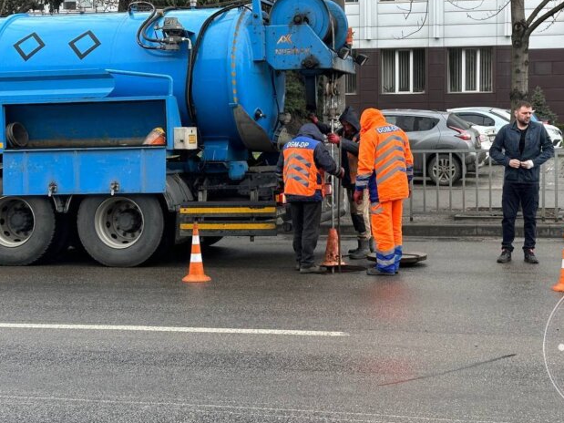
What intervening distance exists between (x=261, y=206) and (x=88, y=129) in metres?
2.33

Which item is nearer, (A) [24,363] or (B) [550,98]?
(A) [24,363]

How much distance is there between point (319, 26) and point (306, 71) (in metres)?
0.56

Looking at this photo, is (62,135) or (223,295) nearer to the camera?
(223,295)

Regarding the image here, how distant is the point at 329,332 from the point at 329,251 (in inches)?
116

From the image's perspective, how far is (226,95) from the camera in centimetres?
1037

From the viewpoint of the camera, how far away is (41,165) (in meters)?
10.6

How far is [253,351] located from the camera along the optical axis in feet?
21.2

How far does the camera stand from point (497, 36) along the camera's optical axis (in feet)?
114

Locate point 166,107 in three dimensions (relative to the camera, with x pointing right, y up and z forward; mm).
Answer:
(-1340, 1211, 10240)

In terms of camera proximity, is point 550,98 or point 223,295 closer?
point 223,295

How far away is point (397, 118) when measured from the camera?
65.5 feet

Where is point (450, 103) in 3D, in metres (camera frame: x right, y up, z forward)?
(6.96, 4.46, 35.86)

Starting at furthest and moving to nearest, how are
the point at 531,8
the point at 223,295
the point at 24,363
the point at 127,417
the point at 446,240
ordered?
the point at 531,8
the point at 446,240
the point at 223,295
the point at 24,363
the point at 127,417

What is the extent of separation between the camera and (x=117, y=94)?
10.5 m

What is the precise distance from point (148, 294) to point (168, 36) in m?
3.29

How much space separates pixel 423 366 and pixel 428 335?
86 centimetres

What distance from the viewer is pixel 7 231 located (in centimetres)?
1112

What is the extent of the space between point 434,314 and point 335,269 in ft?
8.15

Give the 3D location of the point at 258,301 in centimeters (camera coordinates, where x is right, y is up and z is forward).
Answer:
(-22, -84, 834)

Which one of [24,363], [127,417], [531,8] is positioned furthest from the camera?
[531,8]

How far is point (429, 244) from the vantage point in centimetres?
1231

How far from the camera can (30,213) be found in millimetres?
11050
